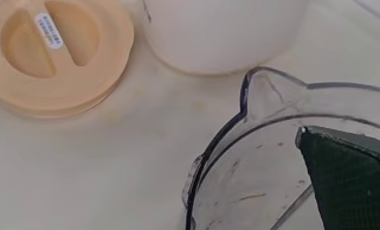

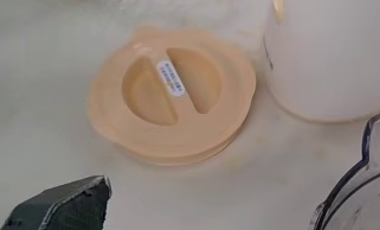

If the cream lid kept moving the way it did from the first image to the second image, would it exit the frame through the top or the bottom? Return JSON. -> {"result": "the bottom"}
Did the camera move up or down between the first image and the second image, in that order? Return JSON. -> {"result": "up"}
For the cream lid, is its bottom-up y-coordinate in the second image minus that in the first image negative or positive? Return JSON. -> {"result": "negative"}
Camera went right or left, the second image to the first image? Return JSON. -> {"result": "right"}
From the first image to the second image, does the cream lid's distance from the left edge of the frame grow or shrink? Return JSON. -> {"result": "grow"}
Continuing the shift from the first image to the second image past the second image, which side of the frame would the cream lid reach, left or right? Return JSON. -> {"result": "right"}
